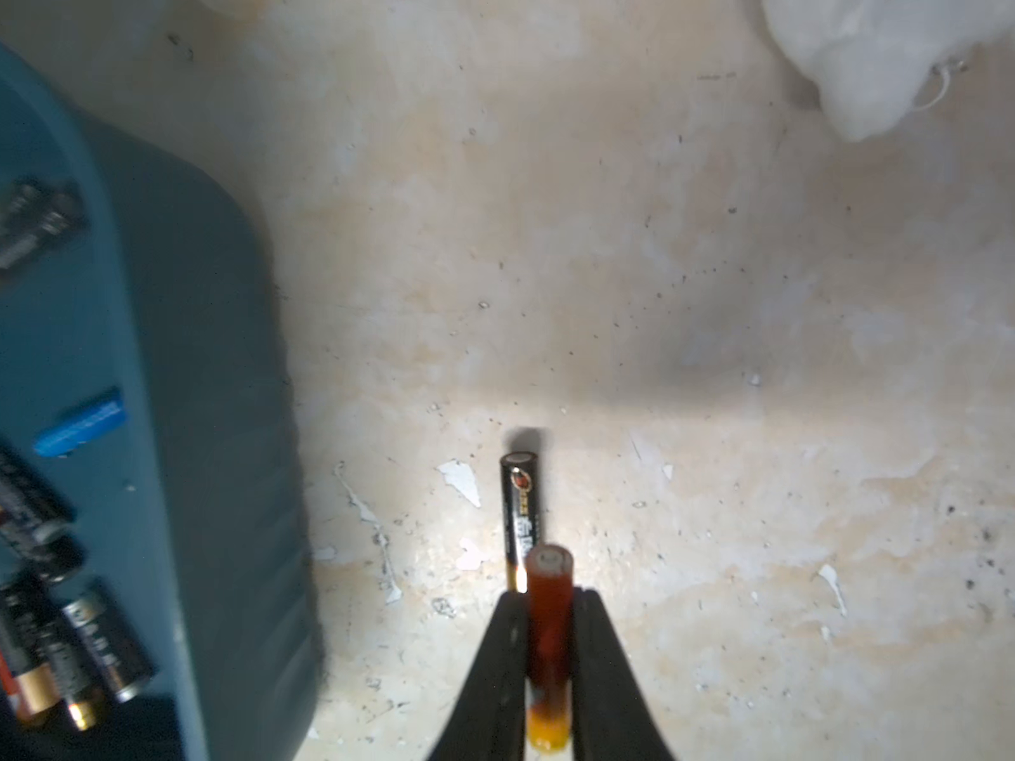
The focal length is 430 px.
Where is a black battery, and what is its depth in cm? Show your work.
Pixel: (101, 627)
Edge pixels: (81, 595), (138, 692)
Apparent span = √((138 − 81)² + (692 − 595)²) = 113 px
Physical span ≈ 4.2 cm
Depth = focal length × physical span / apparent span = 430 × 4.2 / 113 = 16.0 cm
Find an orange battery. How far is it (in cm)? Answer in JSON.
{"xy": [549, 561], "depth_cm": 8.6}
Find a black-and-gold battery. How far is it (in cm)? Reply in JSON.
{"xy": [520, 463], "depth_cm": 14.9}
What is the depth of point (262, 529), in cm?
13.4
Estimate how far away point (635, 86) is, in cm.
14.4
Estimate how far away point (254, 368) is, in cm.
13.7
